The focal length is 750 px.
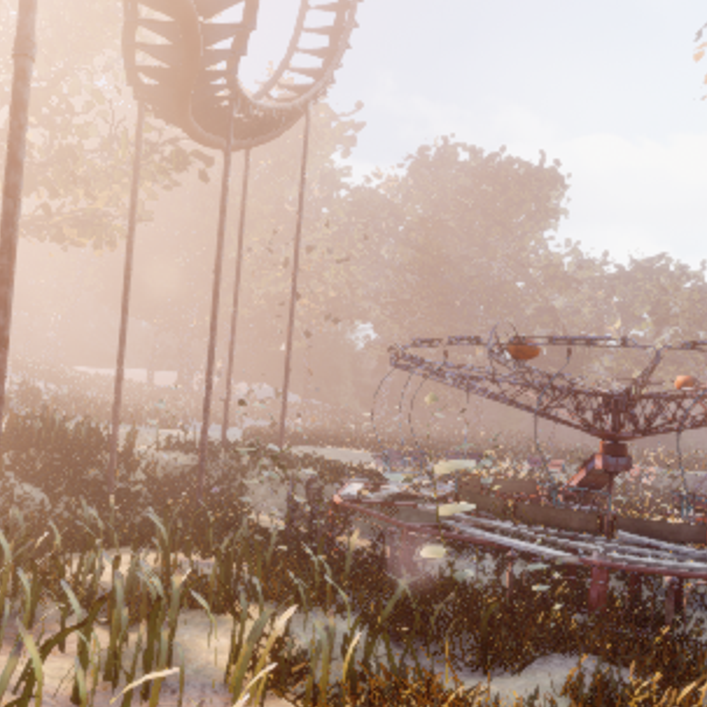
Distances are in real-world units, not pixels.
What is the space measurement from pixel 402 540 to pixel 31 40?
9.52 metres

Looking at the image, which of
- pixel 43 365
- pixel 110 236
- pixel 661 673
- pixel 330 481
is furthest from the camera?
pixel 43 365

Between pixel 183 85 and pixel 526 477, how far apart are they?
20769 mm

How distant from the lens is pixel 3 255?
6.34m

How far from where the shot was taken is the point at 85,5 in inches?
1033

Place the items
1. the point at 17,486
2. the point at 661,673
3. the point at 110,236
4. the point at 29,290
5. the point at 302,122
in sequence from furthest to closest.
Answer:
the point at 302,122 → the point at 29,290 → the point at 110,236 → the point at 17,486 → the point at 661,673

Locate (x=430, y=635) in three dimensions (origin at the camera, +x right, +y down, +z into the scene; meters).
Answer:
(0.94, 3.64, 9.51)

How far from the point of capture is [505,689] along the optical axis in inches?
305

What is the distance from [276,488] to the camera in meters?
20.8

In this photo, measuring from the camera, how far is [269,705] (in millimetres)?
6916

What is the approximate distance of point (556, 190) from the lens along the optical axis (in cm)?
7348

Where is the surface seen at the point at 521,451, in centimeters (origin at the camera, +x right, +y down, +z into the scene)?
(912, 566, 4288)

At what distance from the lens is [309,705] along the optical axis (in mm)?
6626

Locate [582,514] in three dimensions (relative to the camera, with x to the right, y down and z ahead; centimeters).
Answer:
(403, 296, 1387)

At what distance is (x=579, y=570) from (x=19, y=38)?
13582mm

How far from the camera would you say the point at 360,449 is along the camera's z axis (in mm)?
34561

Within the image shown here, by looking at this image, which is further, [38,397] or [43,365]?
[43,365]

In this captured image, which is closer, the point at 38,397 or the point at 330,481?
the point at 330,481

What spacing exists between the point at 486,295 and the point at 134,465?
54.1 m

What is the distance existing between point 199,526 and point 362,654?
21.1 ft

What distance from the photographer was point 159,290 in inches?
2710

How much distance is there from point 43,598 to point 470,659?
5.39 metres
